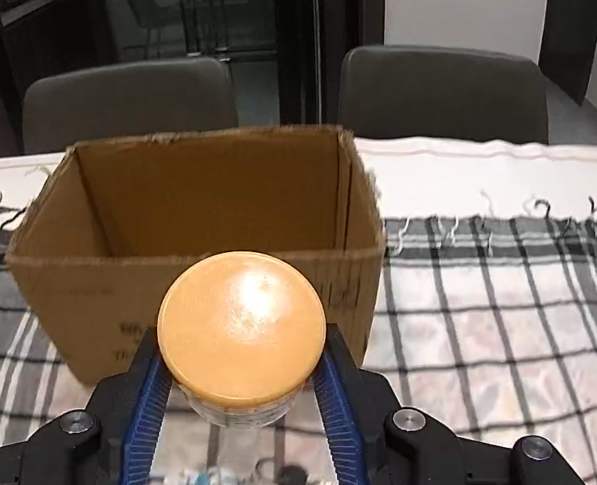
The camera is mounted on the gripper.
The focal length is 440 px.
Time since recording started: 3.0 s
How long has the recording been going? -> The recording has been going for 3.0 seconds.
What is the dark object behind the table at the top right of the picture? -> A chair
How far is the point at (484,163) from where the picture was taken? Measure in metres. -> I'd estimate 0.59 m.
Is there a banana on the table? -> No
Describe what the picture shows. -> A gripper with blue-lined fingers holds a clear container with an orange lid in front of an open cardboard box on a table with a checked cloth, with two dark chairs behind it.
